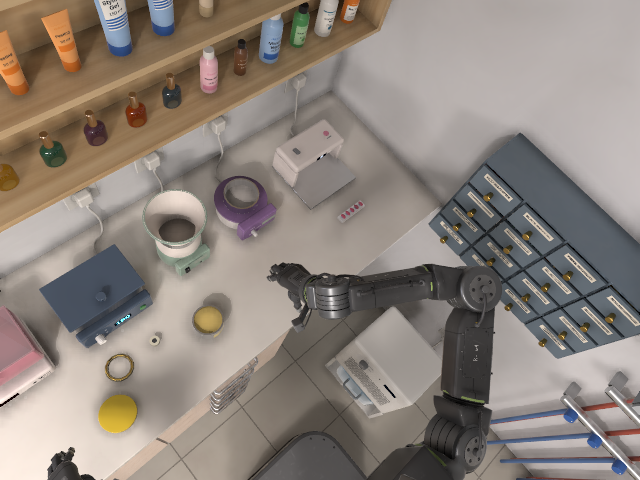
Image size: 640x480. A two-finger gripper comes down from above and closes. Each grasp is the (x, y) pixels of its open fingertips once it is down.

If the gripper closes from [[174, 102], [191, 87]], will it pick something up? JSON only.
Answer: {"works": false, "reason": "misses"}

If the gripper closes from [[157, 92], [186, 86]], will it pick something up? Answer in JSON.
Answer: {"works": true}

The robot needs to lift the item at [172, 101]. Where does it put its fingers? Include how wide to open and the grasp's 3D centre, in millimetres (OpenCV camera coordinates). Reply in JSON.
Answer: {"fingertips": [[160, 93], [182, 82]], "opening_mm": 55, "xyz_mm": [-302, -311, 981]}

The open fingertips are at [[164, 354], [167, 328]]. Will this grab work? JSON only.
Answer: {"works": false, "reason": "misses"}

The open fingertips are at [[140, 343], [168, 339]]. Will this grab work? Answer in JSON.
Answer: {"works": true}

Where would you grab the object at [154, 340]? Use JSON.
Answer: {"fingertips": [[145, 345], [164, 336]]}

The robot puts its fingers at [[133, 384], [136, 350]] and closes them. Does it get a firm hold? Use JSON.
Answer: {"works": false, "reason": "slips"}

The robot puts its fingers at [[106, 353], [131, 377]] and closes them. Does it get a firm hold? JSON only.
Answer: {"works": false, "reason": "slips"}

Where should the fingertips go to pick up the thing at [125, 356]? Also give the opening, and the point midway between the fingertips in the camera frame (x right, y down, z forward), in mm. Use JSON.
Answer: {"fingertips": [[101, 378], [137, 358]], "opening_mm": 89, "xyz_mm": [-492, 315, 1182]}

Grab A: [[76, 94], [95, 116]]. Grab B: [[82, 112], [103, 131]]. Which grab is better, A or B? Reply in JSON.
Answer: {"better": "B", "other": "finger_hits_object"}

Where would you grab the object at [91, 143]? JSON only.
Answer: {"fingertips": [[76, 124], [108, 124]]}

